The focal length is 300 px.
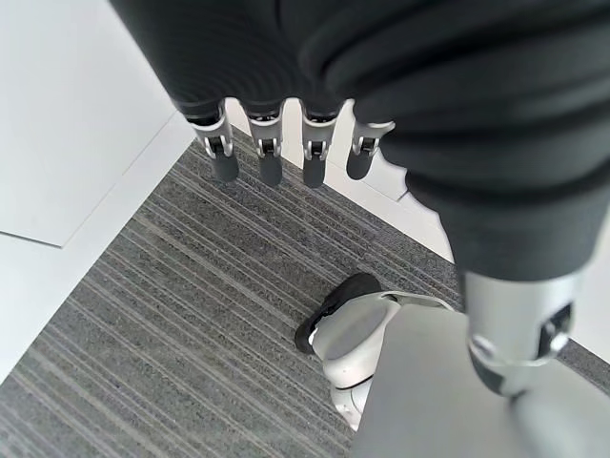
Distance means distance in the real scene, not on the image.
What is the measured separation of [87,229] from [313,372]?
18.63 inches

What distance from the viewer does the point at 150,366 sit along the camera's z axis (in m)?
0.550

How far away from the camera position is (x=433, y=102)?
0.165ft

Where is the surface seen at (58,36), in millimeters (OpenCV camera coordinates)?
(-262, -216, 304)

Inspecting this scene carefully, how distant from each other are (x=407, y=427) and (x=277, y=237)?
0.470m

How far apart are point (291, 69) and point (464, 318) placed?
0.175 metres

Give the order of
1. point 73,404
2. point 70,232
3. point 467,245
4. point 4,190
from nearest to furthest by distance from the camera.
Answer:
point 467,245, point 4,190, point 70,232, point 73,404

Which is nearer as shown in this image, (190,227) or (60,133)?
(60,133)

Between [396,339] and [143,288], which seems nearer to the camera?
[396,339]

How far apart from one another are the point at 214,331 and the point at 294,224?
253mm

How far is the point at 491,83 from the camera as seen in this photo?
43mm

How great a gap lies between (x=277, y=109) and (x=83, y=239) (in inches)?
21.94

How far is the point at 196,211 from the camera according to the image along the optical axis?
23.76 inches

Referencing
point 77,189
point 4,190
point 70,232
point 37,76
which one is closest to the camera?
point 37,76

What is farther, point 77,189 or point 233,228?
point 233,228

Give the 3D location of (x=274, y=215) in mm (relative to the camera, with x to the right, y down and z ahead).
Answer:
(-75, -61, 592)

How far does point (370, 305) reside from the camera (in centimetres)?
30.8

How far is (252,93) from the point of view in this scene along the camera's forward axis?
0.257 ft

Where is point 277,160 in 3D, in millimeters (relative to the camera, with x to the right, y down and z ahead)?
(-20, -51, 178)

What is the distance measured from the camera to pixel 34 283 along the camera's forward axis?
0.494 meters

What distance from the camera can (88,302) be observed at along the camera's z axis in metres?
0.578

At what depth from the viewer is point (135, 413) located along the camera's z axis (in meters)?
0.534

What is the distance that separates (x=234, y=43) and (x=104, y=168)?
1.696 feet
